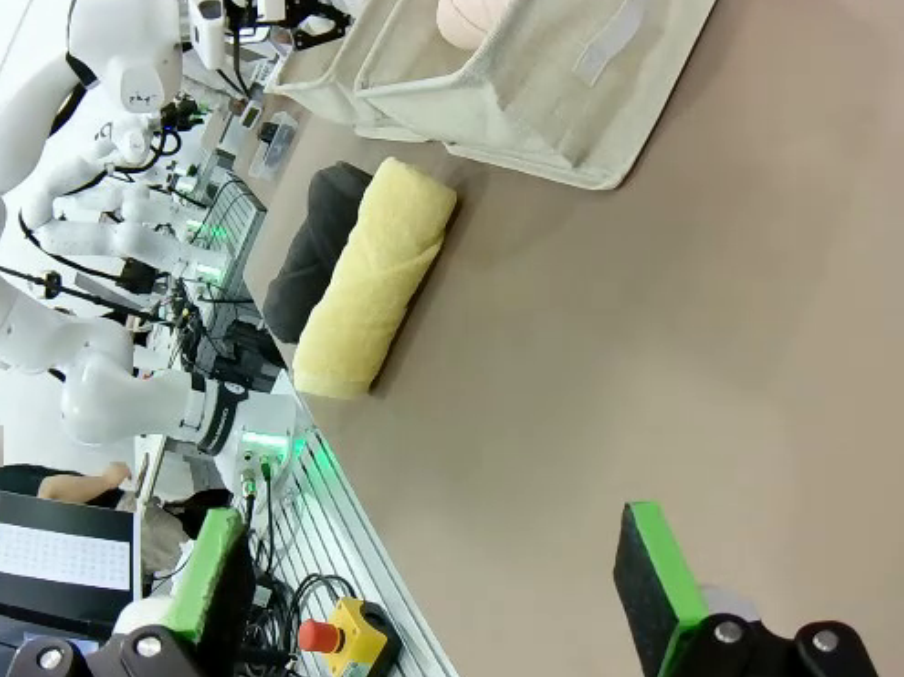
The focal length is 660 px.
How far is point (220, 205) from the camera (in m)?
2.756
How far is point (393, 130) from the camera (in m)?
0.735
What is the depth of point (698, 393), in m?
0.323
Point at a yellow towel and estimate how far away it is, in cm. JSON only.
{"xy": [395, 241], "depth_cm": 55.4}
